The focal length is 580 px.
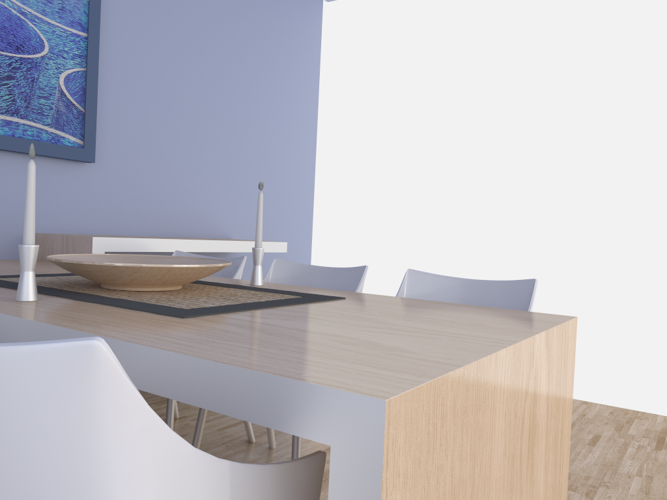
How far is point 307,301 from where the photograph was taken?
1.48m

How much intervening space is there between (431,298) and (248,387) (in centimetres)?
130

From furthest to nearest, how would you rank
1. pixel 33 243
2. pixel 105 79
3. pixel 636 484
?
pixel 105 79, pixel 636 484, pixel 33 243

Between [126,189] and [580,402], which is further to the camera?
[580,402]

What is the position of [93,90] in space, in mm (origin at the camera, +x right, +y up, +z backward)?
(-1161, 771, -2795)

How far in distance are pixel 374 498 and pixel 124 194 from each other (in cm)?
274

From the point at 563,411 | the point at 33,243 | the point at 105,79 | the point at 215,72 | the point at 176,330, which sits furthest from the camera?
the point at 215,72

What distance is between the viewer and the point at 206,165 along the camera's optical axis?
11.6 feet

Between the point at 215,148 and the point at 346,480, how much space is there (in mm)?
3144

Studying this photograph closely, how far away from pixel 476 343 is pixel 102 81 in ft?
8.46

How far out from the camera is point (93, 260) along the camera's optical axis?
5.72 feet

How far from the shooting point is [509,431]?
1018 millimetres

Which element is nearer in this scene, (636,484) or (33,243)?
(33,243)

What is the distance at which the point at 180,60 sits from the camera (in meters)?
3.31

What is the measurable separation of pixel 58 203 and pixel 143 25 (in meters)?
1.08

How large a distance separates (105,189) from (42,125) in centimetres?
46

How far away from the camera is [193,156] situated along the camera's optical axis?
11.3ft

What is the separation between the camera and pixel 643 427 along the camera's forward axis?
2918 mm

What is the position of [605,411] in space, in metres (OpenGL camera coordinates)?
(1.50, -0.89, -3.18)

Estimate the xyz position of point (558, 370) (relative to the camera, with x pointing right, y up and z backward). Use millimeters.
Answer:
(511, -274, -1311)

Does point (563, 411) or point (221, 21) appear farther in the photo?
point (221, 21)

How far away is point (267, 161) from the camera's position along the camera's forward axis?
3986 mm

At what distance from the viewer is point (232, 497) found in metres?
0.66
